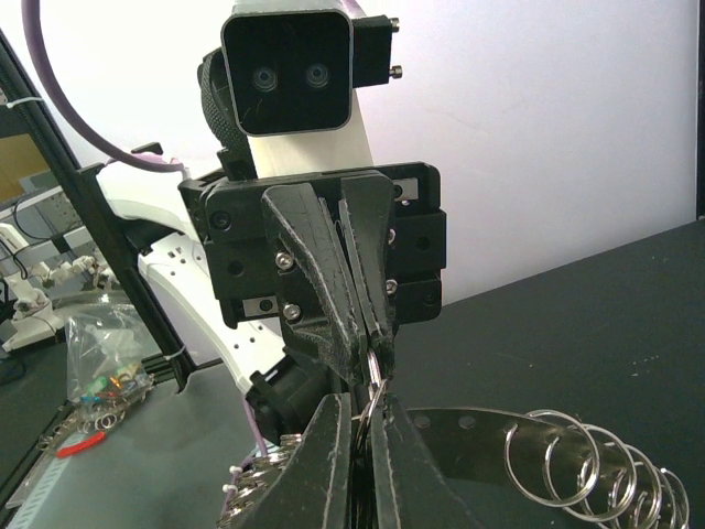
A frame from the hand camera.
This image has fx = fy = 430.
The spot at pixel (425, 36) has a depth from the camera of 64.1 cm.
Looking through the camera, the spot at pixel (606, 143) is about 73.3 cm away.
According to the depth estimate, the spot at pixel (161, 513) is 53.8 cm from the camera.
